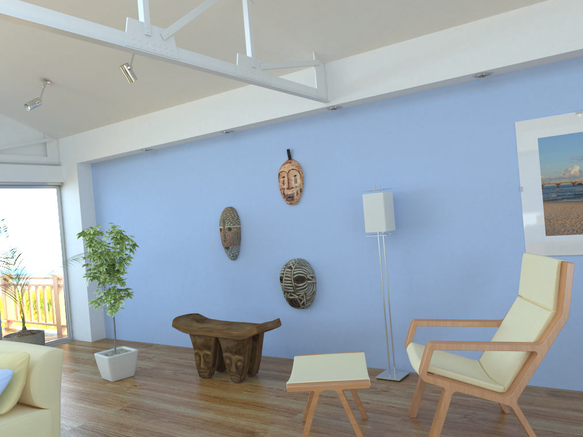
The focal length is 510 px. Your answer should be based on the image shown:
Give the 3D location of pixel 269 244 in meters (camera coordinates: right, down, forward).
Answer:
(-0.21, 0.25, 4.86)

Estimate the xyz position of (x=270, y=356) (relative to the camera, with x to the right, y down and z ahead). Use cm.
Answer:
(-20, 133, 492)

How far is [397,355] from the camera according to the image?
13.7ft

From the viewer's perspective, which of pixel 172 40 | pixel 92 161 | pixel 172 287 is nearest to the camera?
pixel 172 40

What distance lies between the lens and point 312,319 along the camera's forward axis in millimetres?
4625

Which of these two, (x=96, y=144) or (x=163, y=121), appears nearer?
(x=163, y=121)

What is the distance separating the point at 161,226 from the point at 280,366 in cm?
216

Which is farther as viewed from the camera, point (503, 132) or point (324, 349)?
point (324, 349)

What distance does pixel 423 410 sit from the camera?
3316 mm

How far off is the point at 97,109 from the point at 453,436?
4.67 metres

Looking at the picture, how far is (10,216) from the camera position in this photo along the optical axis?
236 inches

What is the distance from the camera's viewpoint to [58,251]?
21.1 ft

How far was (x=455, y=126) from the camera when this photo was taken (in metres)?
3.81

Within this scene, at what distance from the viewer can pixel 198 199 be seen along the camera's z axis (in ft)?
17.6

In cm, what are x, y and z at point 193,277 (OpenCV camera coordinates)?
(-105, 63, 547)

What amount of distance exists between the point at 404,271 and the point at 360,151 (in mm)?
1054

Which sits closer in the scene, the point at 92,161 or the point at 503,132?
the point at 503,132

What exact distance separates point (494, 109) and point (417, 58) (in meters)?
0.67

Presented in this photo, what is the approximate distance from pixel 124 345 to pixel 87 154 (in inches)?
90.6

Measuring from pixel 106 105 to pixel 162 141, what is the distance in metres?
0.72

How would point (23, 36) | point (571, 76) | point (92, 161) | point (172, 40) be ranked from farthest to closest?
point (92, 161) > point (23, 36) > point (571, 76) > point (172, 40)

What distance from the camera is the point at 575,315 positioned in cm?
341

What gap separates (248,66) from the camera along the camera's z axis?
3.37 m
